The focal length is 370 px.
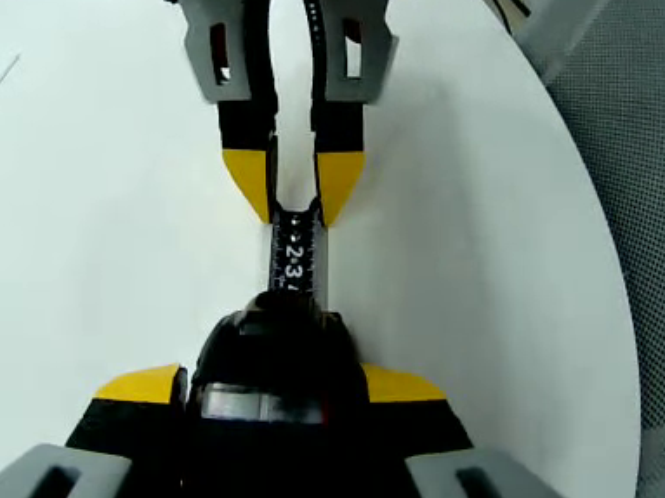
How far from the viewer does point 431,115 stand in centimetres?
23.4

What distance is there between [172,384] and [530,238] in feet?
0.642

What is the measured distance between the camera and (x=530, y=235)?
0.196 meters

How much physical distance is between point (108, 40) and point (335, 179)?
313mm

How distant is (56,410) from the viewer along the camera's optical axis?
0.137 m

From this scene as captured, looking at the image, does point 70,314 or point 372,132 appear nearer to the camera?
point 70,314

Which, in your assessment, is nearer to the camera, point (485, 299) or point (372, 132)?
point (485, 299)

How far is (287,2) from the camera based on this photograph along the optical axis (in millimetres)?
304

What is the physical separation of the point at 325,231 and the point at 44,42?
43.1 centimetres

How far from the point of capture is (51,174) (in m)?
0.202

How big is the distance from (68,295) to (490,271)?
0.232m

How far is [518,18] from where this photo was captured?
76.18 inches

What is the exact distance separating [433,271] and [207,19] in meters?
0.158

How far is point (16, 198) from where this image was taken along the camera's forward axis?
19.1 cm

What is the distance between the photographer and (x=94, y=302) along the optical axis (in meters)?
0.166

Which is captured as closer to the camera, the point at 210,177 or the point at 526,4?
the point at 210,177

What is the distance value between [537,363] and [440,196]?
0.109 meters

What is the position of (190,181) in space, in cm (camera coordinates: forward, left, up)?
(20.3, 8.4, 3.9)

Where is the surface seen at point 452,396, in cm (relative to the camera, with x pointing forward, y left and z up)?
(15.7, -5.8, -7.0)

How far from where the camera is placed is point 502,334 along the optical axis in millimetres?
170

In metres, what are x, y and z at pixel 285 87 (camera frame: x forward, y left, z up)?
(0.242, 0.032, 0.115)

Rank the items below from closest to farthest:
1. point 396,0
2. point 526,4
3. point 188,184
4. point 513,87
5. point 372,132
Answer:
point 188,184 < point 372,132 < point 513,87 < point 396,0 < point 526,4

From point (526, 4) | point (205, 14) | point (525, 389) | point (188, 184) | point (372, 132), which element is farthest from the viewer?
point (526, 4)
